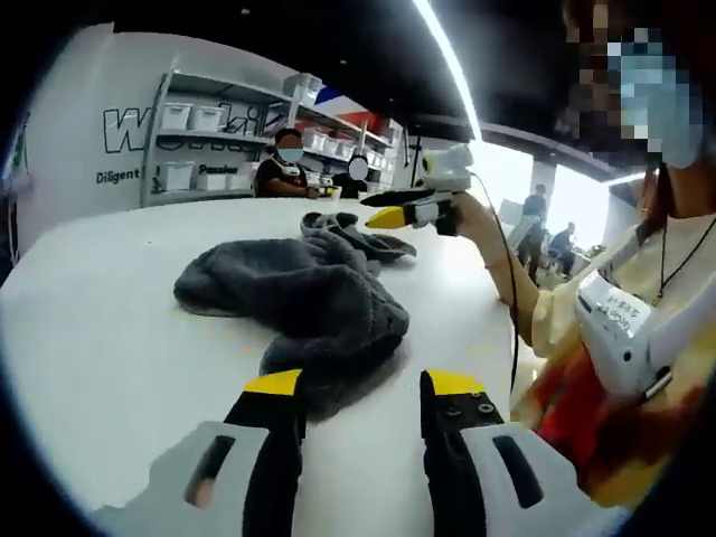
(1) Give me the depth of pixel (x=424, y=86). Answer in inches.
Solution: 123.4in
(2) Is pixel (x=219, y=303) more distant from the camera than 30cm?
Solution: no
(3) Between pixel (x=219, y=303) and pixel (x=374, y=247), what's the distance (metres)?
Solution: 0.271m
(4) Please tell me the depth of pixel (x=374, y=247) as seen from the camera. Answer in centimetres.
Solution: 40.8cm
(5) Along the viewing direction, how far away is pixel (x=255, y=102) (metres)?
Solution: 2.189m
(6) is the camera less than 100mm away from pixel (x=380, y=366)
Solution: no
